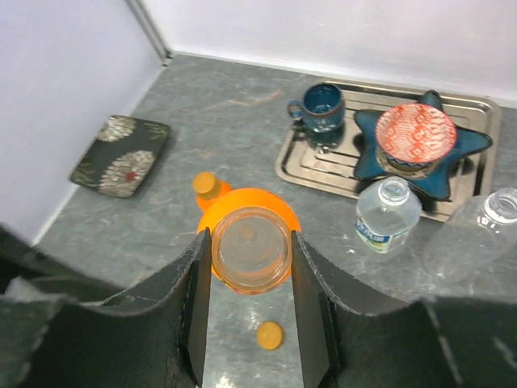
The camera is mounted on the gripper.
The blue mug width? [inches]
About 3.3 inches across.
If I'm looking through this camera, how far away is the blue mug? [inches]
It's roughly 24.3 inches from the lens.
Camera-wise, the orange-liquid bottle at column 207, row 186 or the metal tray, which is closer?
The orange-liquid bottle, it seems.
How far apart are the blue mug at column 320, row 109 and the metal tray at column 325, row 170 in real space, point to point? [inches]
They're about 5.0 inches apart.
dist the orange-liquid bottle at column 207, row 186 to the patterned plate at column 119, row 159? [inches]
About 13.0 inches apart.
